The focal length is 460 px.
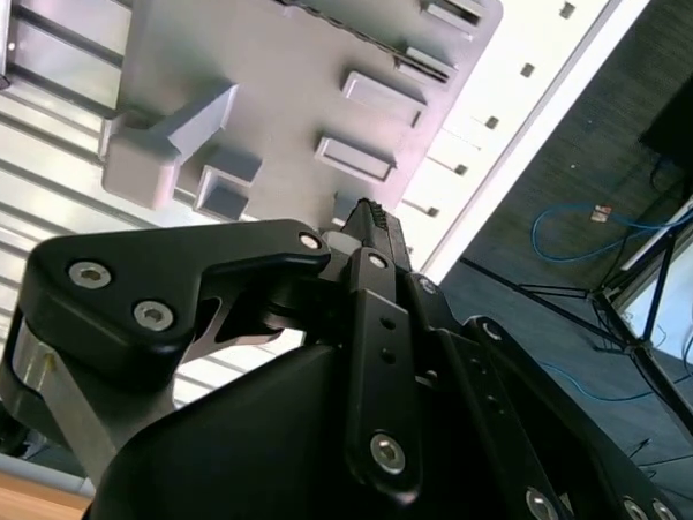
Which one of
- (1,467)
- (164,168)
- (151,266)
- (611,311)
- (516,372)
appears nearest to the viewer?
(151,266)

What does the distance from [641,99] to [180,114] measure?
1219 millimetres

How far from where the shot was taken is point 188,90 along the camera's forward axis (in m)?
0.313

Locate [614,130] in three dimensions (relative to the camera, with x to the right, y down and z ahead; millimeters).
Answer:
(670, -324, 1145)

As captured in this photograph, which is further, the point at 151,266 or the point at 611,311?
the point at 611,311

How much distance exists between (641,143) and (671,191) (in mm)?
181

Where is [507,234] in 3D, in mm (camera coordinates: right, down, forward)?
(462, -73, 1313)

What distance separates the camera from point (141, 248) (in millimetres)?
87

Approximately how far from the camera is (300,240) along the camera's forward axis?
4.58 inches

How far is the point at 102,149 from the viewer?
297mm

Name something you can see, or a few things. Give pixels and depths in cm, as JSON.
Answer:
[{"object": "plate", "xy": [271, 80], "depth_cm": 30.7}]

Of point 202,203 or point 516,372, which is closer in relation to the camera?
point 516,372

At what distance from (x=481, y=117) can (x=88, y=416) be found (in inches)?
12.38

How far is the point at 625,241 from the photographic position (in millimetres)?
1306

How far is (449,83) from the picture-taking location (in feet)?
0.932

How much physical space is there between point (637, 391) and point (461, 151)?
1683 mm

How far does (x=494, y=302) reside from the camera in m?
1.434

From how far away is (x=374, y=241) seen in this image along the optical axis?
14.2 cm
